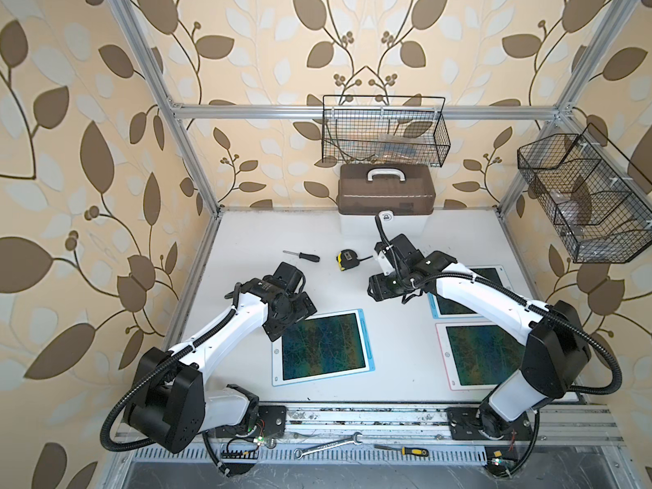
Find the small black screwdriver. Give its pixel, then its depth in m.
(302, 256), 1.073 m
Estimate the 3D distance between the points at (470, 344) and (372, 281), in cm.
37.5
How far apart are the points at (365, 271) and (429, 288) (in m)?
0.455
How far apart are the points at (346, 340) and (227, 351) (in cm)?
45.5
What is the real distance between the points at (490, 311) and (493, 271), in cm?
59.6
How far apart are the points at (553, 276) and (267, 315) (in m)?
0.926
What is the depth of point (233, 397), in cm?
61.9
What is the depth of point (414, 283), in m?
0.608
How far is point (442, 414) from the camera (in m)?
0.775
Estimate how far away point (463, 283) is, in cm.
55.1
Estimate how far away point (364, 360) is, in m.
0.856
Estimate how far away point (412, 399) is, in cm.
79.6
